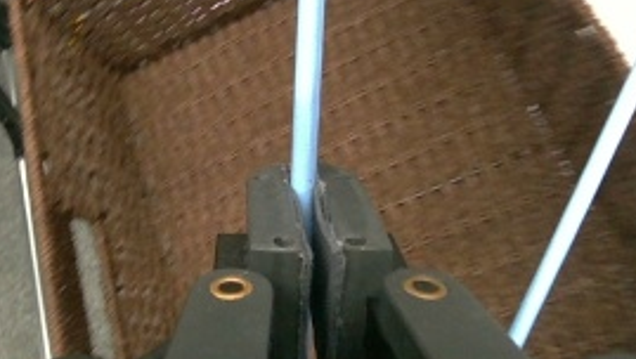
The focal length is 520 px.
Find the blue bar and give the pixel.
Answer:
[308, 46]

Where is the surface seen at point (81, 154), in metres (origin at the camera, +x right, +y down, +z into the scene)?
(-0.145, -0.015, 0.298)

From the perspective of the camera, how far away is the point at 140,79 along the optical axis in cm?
38.6

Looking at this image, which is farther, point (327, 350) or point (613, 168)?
point (613, 168)

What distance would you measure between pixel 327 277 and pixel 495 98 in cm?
26.9

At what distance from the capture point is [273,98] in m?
0.358

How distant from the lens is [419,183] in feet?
1.053

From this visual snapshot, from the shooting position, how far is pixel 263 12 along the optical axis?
1.238 ft

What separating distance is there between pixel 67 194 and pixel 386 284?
24.5 cm

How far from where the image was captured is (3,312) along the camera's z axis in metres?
1.022

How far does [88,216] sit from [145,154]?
96 mm

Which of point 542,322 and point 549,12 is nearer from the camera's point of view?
point 549,12

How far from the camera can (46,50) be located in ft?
0.976

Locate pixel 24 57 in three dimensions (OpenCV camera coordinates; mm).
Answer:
(-168, -70, 274)

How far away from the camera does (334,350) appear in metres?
0.083

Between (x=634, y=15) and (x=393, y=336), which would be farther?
(x=634, y=15)

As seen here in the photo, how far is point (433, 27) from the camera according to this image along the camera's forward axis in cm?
34.4

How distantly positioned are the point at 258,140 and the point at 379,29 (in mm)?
110
